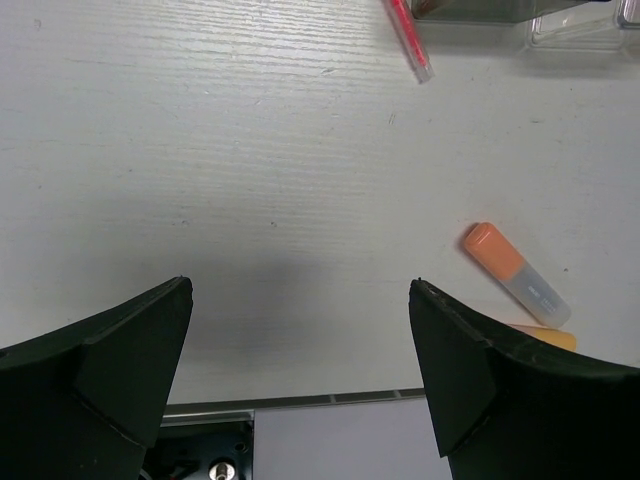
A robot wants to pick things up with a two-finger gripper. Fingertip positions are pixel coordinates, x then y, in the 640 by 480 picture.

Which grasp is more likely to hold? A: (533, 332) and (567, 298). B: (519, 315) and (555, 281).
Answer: B

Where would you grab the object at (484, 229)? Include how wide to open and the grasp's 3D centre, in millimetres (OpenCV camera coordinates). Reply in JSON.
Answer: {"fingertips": [[501, 306], [546, 262]], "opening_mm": 47, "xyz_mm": [161, 31, 296]}

